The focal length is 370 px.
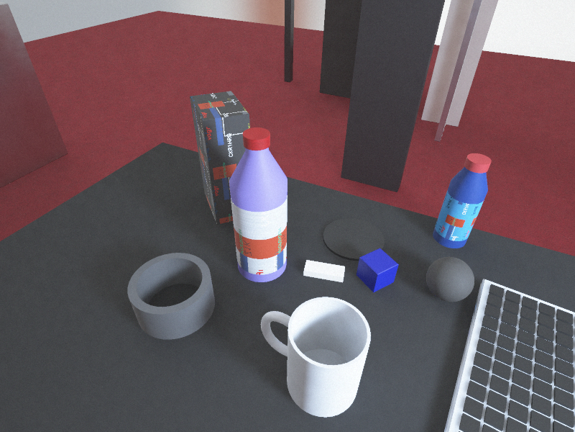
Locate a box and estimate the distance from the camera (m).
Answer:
(219, 146), 0.517 m

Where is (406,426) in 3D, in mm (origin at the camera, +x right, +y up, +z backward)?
(116, -206, -361)

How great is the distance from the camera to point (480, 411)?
35.7 cm

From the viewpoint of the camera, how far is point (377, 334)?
442mm

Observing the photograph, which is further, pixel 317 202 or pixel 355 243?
pixel 317 202

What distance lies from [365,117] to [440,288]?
142.4cm

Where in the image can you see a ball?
[450, 279]

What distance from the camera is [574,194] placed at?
6.269 ft

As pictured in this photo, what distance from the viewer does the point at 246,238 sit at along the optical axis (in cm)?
45.9

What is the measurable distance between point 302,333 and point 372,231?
247 millimetres

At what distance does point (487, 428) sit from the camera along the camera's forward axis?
1.130ft

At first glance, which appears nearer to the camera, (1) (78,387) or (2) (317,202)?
(1) (78,387)

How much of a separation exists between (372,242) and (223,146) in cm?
26.3

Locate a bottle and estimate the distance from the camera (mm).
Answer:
(463,202), 510 mm

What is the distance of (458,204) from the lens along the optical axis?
1.692ft

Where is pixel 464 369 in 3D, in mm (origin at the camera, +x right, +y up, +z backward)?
(189, -163, -394)

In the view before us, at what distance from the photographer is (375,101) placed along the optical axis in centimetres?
168.8

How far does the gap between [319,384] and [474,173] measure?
1.127 ft

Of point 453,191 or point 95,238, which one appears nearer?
point 453,191

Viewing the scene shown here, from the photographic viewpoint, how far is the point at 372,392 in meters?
0.387
